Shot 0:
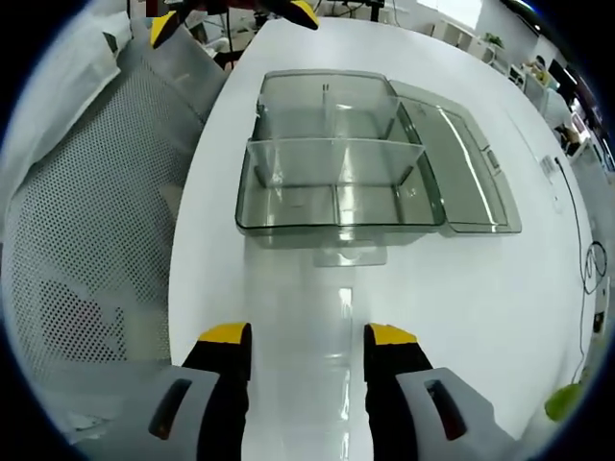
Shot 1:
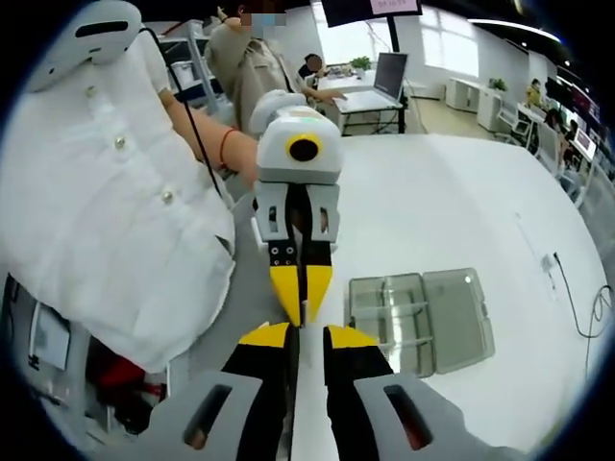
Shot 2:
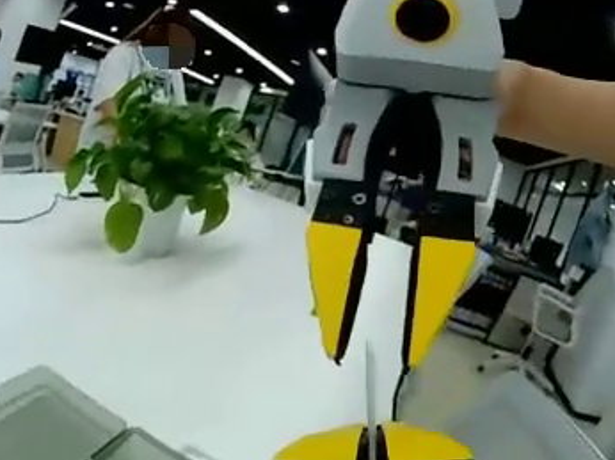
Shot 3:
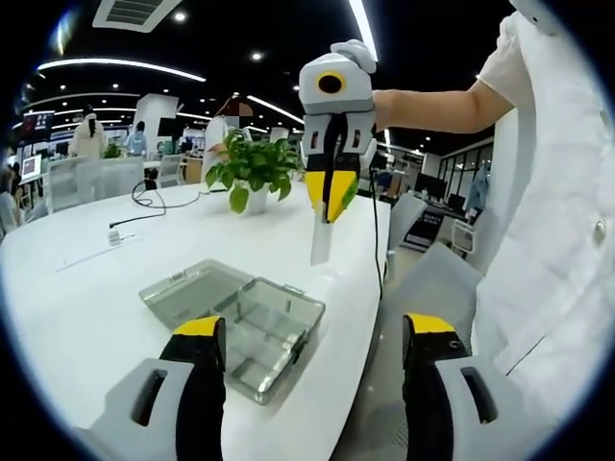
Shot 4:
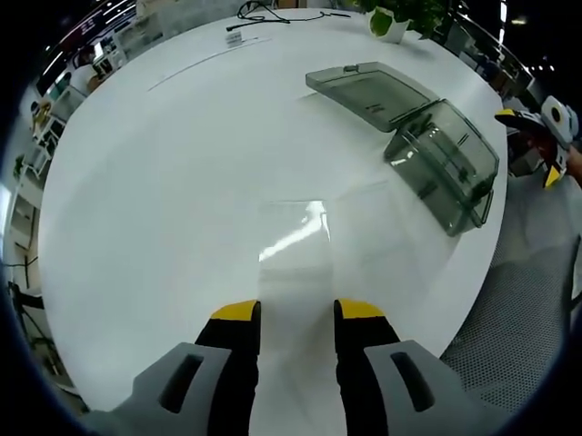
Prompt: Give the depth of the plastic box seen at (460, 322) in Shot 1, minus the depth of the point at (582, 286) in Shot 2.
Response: -189 cm

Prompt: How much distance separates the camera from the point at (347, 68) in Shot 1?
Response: ~240 cm

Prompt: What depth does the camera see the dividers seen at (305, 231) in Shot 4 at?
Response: ~15 cm

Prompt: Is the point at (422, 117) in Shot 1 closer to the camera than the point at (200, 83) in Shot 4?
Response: no

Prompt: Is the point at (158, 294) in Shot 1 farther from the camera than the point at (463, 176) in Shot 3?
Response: no

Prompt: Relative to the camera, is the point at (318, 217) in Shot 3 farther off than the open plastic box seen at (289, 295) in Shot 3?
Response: no

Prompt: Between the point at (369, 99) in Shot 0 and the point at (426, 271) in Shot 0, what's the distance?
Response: ~18 cm

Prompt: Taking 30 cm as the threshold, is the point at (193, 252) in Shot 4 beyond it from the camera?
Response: no

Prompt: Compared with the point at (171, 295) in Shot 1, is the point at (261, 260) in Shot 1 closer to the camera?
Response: no

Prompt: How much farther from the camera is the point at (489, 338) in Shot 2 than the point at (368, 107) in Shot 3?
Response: 254 cm

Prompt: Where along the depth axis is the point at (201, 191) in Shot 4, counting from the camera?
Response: ~15 cm

